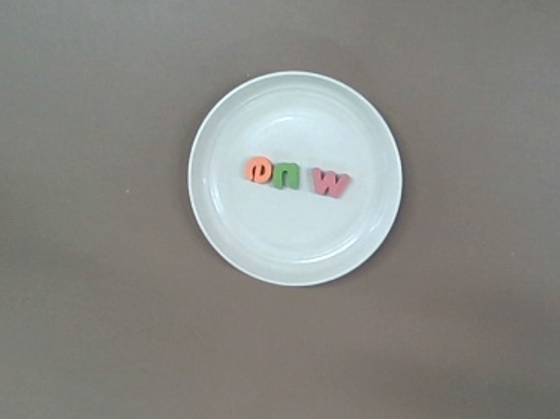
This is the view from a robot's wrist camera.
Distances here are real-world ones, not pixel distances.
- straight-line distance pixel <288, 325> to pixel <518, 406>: 10.1 inches
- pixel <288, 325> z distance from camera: 23.3 inches
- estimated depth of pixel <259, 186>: 22.3 inches
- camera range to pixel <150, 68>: 22.2 inches
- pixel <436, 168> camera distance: 21.7 inches
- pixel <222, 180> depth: 22.3 inches
